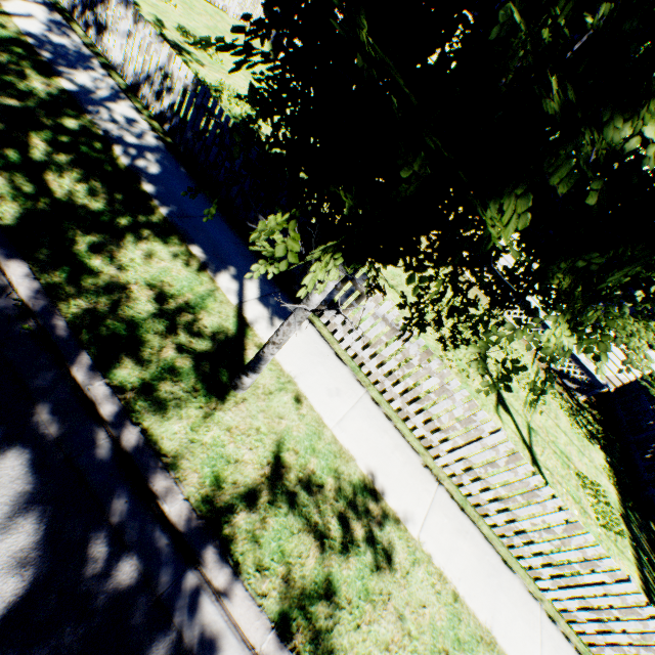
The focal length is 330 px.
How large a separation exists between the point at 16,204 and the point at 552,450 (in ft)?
38.0

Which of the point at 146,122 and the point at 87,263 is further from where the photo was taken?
the point at 146,122

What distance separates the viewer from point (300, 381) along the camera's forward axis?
4.66m

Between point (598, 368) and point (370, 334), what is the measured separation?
127 inches

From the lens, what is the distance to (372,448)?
4.71m

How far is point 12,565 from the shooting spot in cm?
224

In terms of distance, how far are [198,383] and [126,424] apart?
82cm

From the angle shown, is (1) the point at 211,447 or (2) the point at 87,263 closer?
(1) the point at 211,447

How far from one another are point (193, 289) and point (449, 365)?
609cm

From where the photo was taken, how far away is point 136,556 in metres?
2.64

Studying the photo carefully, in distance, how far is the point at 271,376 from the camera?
4.40 metres

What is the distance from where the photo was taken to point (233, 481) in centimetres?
331

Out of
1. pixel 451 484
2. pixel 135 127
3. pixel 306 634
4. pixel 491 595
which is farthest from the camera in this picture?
pixel 135 127

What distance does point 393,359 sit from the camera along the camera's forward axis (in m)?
5.32

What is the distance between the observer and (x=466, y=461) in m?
5.16

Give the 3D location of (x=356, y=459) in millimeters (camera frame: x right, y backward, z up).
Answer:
(395, -4434, -1780)

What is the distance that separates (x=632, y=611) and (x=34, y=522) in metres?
7.12

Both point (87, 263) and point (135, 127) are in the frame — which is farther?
point (135, 127)

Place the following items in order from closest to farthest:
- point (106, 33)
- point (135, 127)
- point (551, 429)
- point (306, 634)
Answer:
point (306, 634), point (135, 127), point (106, 33), point (551, 429)

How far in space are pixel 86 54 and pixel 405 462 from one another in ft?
31.3

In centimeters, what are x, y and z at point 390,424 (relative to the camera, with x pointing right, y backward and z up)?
(101, -527, -156)

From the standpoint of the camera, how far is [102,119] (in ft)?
18.1

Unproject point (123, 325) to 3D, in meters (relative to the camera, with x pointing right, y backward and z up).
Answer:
(-2.24, -3.59, 0.02)
